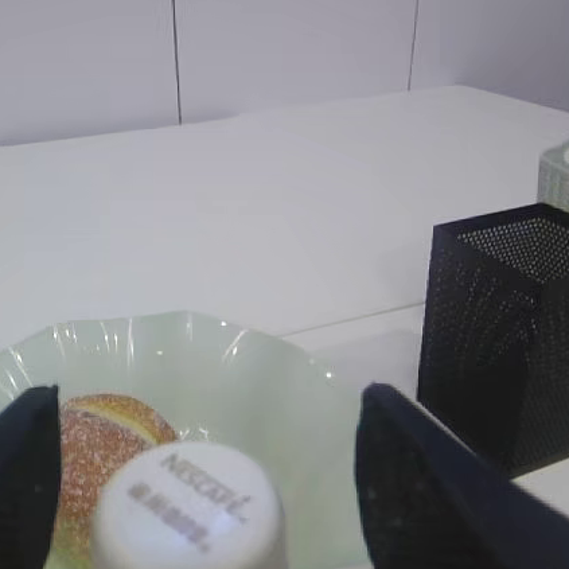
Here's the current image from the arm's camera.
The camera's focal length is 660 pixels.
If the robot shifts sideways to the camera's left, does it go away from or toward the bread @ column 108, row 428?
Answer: toward
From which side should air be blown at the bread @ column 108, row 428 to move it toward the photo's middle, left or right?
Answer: left
